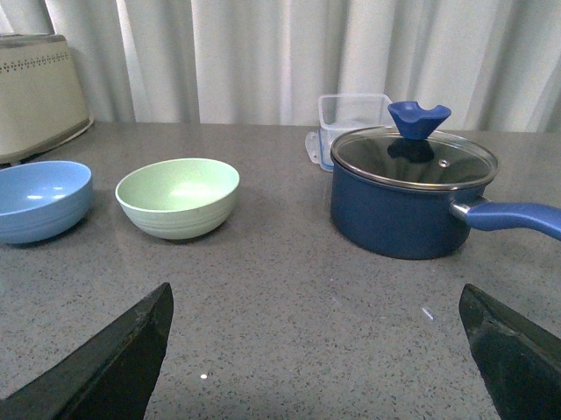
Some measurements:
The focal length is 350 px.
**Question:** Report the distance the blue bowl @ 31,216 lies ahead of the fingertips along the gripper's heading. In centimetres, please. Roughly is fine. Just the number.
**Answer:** 22

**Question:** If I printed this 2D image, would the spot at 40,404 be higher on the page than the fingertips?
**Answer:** no

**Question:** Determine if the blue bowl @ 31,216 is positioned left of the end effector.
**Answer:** yes

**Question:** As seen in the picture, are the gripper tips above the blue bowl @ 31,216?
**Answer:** no

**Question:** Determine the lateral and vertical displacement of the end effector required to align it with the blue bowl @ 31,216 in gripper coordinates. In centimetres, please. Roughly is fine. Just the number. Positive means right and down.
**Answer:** (-26, 10)

